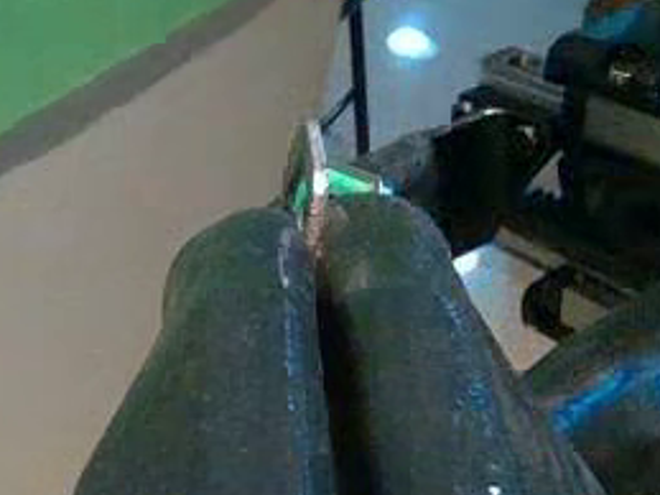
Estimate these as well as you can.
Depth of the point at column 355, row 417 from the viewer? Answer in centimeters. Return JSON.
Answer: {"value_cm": 7}
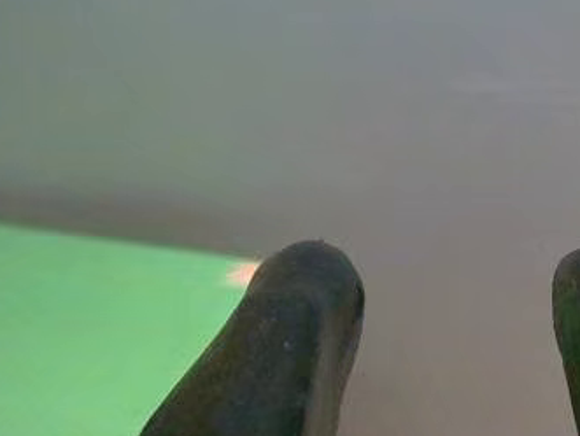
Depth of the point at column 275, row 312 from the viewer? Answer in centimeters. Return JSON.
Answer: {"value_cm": 7}
